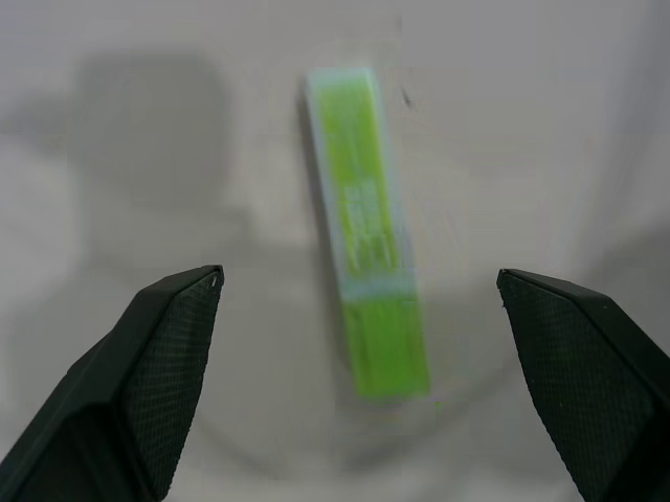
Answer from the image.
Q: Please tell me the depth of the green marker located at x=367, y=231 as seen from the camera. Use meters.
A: 0.147 meters.
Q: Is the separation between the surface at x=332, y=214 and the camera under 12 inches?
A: Yes.
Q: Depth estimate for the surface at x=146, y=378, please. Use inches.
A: 2.5 inches.
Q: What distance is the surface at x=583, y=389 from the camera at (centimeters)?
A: 7.1 centimeters.
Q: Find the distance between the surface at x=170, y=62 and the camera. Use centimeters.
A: 16.2 centimeters.
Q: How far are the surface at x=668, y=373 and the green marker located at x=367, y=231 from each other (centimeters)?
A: 9.8 centimeters.
